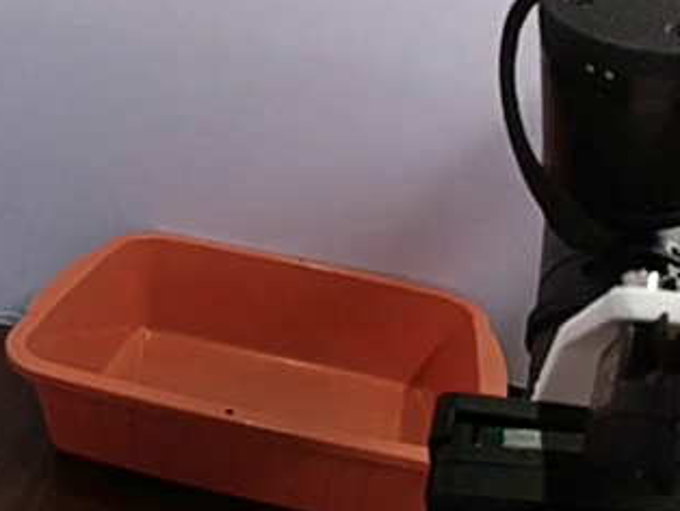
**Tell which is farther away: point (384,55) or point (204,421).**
point (384,55)

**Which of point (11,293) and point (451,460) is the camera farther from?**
point (11,293)

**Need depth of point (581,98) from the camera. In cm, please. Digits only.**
17.2

